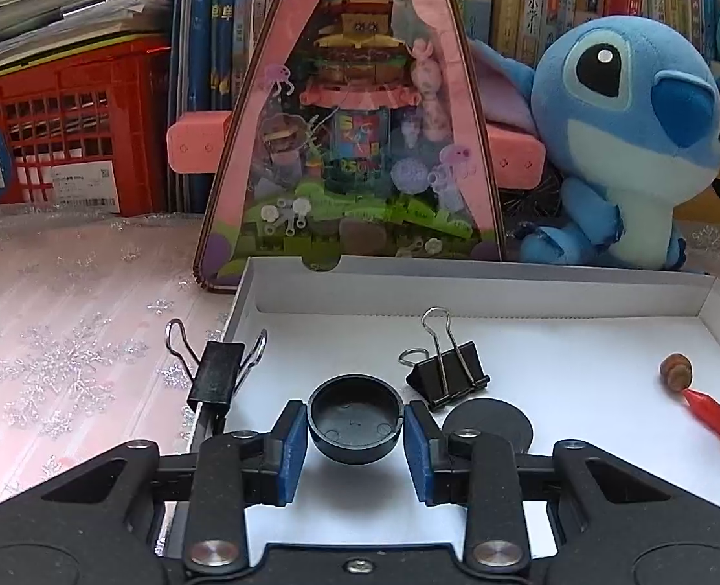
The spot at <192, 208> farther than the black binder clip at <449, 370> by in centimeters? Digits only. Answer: 13.5
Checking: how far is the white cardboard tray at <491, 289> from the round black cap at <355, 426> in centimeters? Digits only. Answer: 12.7
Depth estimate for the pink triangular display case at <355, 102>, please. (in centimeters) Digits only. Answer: 24.3
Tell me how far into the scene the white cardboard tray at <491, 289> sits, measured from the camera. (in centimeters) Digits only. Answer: 25.5
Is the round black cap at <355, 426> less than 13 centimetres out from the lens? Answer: no
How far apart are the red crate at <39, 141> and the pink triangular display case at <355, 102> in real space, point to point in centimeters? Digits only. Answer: 25.9
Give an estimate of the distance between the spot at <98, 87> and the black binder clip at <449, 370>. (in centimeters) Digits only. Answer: 30.1
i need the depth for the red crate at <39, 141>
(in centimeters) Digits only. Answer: 30.8
